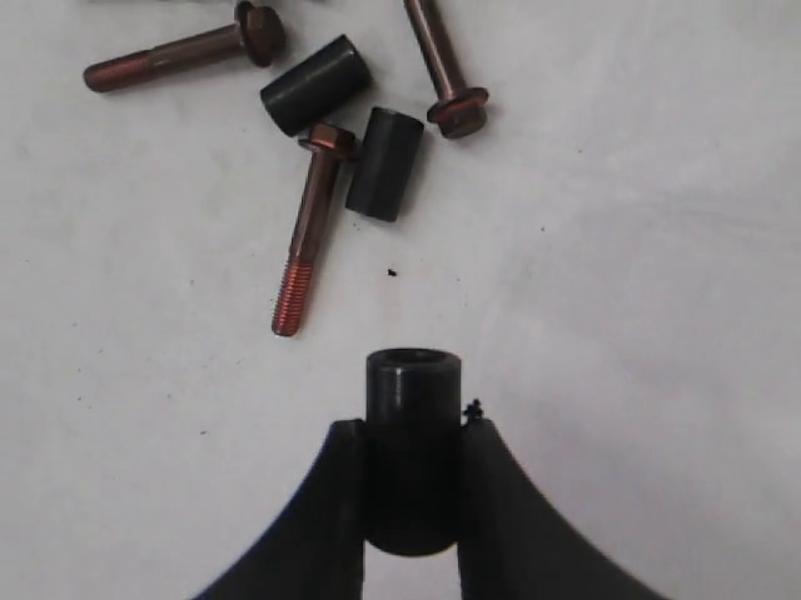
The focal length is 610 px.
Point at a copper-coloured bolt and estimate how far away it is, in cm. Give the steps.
Position in the image: (332, 144)
Edge pixels: (271, 326), (333, 127)
Span in the image = sqrt((333 - 271)^2 + (326 - 127)^2) = 208 px
True span ≈ 7.3 cm
Depth = focal length * true span / span in the image = 610 * 7.3 / 208 = 21.4 cm
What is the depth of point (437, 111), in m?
0.194
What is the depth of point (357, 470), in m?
0.095
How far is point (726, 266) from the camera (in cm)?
19.6
